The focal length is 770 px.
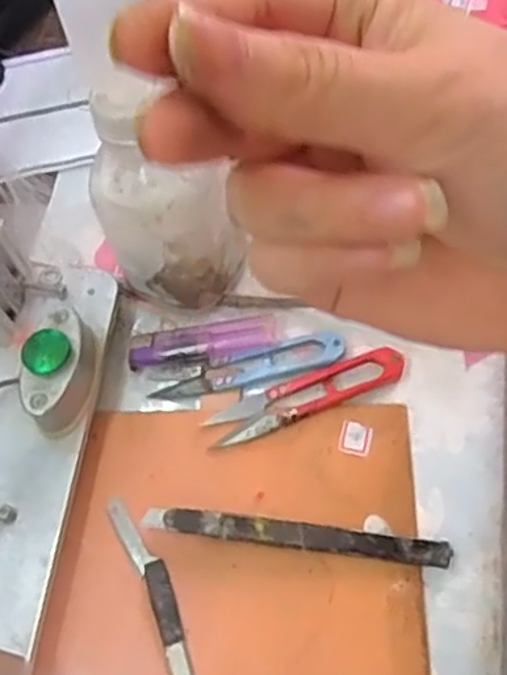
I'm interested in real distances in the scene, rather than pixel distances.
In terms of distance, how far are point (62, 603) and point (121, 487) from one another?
0.194 ft

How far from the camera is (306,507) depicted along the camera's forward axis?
357mm

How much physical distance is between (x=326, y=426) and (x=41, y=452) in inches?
5.48

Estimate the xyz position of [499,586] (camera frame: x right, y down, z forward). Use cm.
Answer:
(10.7, 10.8, 33.6)

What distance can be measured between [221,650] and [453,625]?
0.101 m

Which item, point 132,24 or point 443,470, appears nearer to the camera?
point 132,24

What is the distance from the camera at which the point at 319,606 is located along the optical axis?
13.29 inches

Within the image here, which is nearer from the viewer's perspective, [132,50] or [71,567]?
[132,50]

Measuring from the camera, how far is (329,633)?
1.089 feet

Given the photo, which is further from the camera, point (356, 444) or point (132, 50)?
point (356, 444)

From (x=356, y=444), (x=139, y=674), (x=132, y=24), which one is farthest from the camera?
(x=356, y=444)

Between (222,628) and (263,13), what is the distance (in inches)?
10.33

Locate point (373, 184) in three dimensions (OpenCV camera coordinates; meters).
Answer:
(0.025, -0.032, 0.163)

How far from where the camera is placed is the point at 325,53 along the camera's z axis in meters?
0.152

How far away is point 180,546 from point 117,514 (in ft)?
0.119

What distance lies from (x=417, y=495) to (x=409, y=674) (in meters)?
0.078

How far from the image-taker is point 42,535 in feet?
1.141

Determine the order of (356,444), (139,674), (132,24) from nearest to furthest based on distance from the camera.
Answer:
(132,24)
(139,674)
(356,444)

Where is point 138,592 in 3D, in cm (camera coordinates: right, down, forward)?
(-5.3, 11.8, 35.0)

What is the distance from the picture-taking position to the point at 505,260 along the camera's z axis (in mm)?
180

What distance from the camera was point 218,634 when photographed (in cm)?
33.6

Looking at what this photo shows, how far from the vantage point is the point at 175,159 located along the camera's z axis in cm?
14.4

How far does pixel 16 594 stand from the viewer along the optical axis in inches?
13.15
